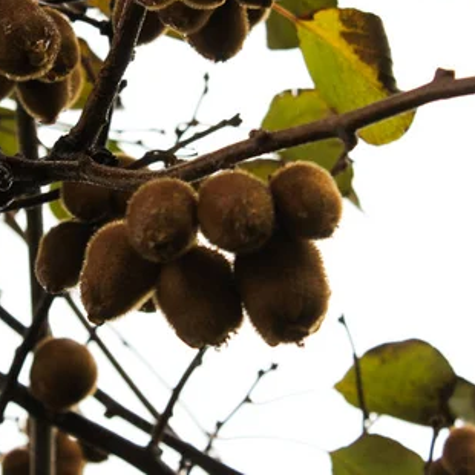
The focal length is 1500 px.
A gripper closing on the kiwi fruit at pixel (284, 288) needs an opening of about 5 centimetres.
The object referred to as the cluster of kiwi fruit at pixel (198, 265) is roughly 15 centimetres long.
In camera coordinates, the cluster of kiwi fruit at pixel (198, 265) has a depth of 77 centimetres.
